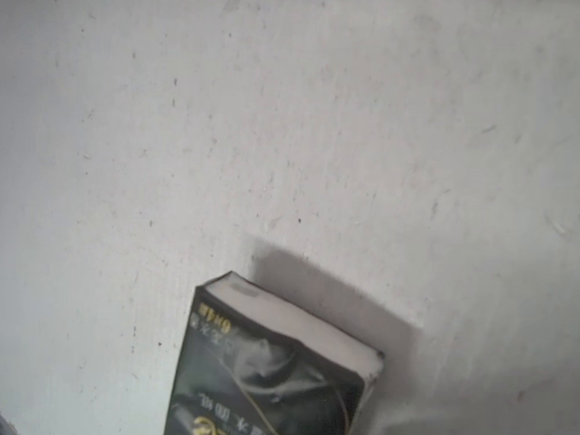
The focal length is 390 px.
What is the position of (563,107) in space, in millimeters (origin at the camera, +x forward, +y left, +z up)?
(74, -50, 18)

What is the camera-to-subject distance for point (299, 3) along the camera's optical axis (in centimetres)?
10.2

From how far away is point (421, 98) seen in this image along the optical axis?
3.42 inches

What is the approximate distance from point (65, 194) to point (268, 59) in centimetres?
10.8

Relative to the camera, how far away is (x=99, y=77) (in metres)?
0.14

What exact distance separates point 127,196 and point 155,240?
2.0 centimetres

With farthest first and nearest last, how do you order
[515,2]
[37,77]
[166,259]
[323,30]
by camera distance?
[37,77]
[166,259]
[323,30]
[515,2]

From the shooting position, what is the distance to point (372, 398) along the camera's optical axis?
3.72 inches

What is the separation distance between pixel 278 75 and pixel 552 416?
0.10 m

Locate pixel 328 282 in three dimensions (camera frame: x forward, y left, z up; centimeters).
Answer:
(10.0, -1.0, -1.6)

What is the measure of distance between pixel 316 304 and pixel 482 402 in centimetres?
4.2

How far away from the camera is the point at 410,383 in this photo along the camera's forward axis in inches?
3.53

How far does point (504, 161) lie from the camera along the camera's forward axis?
0.260ft

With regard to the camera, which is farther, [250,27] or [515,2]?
[250,27]

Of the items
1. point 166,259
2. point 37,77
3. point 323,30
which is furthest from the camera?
point 37,77

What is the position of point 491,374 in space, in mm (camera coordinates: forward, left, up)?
(81, -42, -31)

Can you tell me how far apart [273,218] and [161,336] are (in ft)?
0.21

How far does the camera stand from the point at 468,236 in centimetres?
8.3

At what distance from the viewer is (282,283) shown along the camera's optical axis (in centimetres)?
10.7

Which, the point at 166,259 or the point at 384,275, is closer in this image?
the point at 384,275

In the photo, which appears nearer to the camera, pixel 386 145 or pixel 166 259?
pixel 386 145

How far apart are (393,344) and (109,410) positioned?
0.13 m

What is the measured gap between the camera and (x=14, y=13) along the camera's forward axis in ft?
0.57
